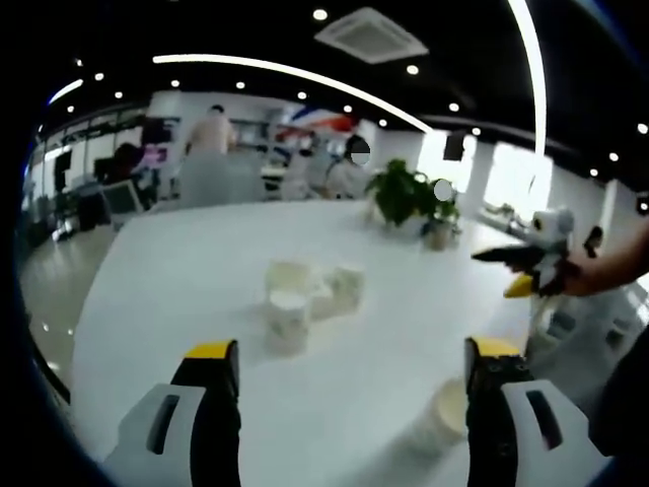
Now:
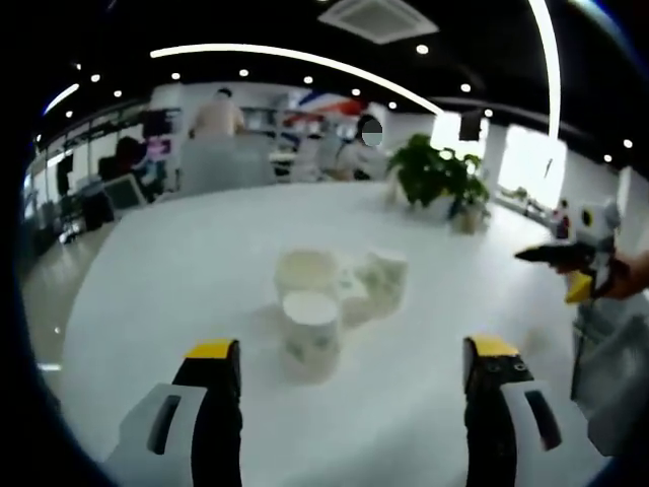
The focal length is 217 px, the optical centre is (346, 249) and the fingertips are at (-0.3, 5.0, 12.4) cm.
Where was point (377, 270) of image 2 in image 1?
[341, 277]
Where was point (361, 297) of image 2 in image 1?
[326, 297]
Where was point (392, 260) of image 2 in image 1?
[353, 270]
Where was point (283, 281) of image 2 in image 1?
[272, 281]
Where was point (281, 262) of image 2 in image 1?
[270, 267]
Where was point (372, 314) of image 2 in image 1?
[336, 311]
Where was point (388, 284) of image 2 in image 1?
[349, 288]
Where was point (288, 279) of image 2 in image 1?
[277, 279]
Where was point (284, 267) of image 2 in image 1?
[273, 271]
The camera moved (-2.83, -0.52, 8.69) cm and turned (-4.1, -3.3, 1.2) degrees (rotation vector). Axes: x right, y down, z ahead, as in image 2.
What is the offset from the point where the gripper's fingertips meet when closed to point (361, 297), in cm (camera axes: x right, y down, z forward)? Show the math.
In image 1: (326, 297)
Lens distortion: too large to triangulate
Estimated depth ≈ 25.7 cm
Right of the camera = (x − centre x) × depth ÷ focal length = (361 − 346) × 25.7 ÷ 217 = 1.8 cm
Down from the camera = (y − centre y) × depth ÷ focal length = (297 − 249) × 25.7 ÷ 217 = 5.7 cm
Offset = (right, down, depth) − fingertips = (1.8, 5.7, 25.7) − (-0.3, 5.0, 12.4) = (2.1, 0.7, 13.3) cm
If I closed now, would that point be between the fingertips? no
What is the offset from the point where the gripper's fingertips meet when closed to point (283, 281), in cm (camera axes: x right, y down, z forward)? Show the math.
In image 1: (272, 281)
Lens distortion: too large to triangulate
Estimated depth ≈ 23.3 cm
Right of the camera ≈ -7.1 cm
Down from the camera ≈ 3.5 cm
Offset = (right, down, depth) − fingertips = (-7.1, 3.5, 23.3) − (-0.3, 5.0, 12.4) = (-6.8, -1.5, 10.9) cm
If I closed now, would that point be between the fingertips? no
